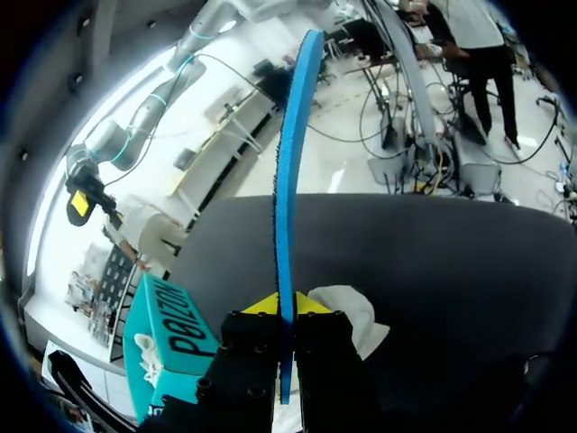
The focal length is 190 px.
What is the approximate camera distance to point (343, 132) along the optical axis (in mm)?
1850

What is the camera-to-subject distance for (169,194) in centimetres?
214.3

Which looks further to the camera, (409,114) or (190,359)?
(409,114)

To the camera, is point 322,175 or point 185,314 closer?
point 185,314

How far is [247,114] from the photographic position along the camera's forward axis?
3.252m

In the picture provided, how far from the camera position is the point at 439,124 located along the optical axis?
0.813 meters

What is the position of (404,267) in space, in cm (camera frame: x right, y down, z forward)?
(15.7, 6.2, 22.2)

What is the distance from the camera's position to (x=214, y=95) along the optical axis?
268.3cm

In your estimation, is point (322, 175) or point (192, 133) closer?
point (322, 175)

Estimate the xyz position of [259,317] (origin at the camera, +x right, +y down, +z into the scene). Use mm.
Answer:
(-15, 48, 86)

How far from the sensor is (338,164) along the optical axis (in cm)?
161.8

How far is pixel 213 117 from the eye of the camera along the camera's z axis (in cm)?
274.9

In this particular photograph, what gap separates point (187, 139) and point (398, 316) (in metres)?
3.251

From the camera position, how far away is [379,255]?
0.837 ft

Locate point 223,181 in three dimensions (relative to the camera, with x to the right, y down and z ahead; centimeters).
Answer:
(-116.5, -70.4, 314.8)

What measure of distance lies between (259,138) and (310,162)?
1882 mm

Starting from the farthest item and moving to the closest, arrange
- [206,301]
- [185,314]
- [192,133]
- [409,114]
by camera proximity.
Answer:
1. [192,133]
2. [409,114]
3. [206,301]
4. [185,314]

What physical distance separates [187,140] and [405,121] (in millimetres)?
2924

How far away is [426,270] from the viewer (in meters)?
0.199

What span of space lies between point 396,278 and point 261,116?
406.3 cm

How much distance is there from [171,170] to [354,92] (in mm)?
3006

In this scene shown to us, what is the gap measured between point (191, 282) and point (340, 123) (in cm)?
219.8

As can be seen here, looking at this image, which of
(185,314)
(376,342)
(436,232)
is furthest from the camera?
(185,314)
